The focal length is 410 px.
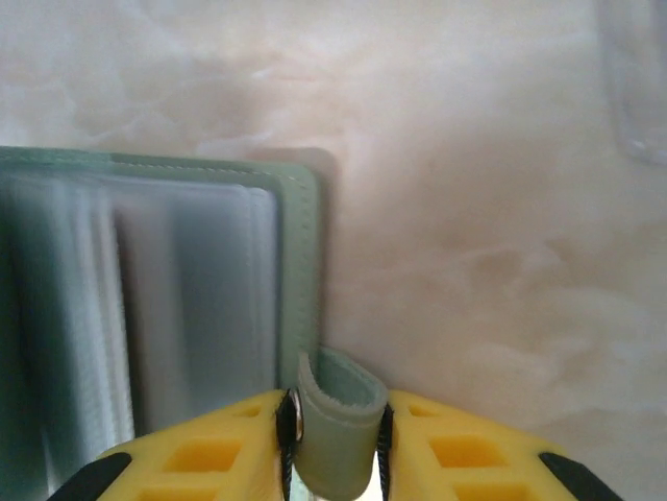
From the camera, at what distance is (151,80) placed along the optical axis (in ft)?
0.32

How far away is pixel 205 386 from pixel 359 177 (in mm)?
67

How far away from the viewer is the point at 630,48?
61 mm

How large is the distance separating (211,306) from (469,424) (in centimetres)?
6.3

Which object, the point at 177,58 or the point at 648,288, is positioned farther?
the point at 177,58

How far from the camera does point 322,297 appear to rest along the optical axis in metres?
0.09

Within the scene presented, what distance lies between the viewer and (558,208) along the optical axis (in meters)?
0.07

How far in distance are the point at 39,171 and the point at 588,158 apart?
0.418 ft

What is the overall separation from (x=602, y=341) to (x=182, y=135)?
97 mm

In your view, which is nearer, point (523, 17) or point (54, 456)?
point (523, 17)

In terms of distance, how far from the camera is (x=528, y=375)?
0.08 m

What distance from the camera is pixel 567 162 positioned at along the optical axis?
68 mm

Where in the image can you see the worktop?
(469, 209)

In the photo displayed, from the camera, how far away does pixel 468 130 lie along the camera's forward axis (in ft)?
0.24

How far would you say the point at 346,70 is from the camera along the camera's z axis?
7.8 centimetres

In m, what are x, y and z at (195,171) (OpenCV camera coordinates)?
(-0.032, -0.019, 0.094)

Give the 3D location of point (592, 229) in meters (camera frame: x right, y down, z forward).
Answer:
(0.044, -0.004, 0.069)

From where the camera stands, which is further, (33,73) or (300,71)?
(33,73)
